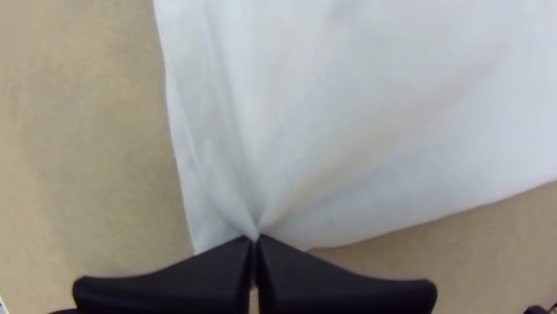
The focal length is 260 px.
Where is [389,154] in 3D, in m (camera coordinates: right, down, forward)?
(0.053, -0.002, 0.117)

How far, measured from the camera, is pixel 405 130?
120 millimetres

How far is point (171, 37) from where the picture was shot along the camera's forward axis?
0.376ft

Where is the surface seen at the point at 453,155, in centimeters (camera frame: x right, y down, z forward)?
(10.0, -0.2, 12.4)

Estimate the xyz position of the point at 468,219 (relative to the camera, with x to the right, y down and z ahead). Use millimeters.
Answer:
(122, 37, 130)

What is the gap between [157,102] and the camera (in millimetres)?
118

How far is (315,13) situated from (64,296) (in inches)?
10.22

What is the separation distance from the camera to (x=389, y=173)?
4.68 inches

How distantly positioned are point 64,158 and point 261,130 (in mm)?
122

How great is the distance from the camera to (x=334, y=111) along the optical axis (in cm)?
12.0

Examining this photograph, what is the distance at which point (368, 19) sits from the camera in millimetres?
115

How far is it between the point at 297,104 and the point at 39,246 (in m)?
0.207

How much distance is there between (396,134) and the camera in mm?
118

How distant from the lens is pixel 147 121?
11.9 cm

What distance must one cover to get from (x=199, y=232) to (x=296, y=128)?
0.070 metres

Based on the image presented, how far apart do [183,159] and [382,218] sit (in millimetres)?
104

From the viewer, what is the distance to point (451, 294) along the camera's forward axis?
137mm

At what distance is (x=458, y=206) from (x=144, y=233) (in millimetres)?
183
